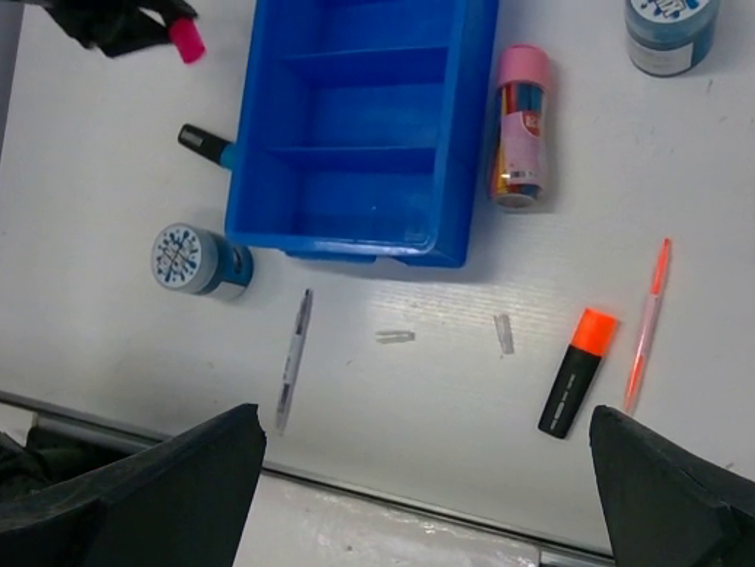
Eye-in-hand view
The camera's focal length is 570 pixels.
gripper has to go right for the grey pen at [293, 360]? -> No
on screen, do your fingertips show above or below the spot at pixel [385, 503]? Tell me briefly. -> The fingertips appear above the spot at pixel [385, 503] in the camera image.
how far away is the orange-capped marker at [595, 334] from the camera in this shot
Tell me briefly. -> Around 44.5 centimetres.
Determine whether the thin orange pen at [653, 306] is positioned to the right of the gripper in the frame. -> Yes
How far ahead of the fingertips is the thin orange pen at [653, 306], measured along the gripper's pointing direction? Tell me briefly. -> 22.5 centimetres forward.
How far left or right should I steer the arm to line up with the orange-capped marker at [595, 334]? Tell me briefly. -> Just about 11.9 centimetres right.
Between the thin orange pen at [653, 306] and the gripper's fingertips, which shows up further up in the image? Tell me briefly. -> The thin orange pen at [653, 306] is further up in the image.
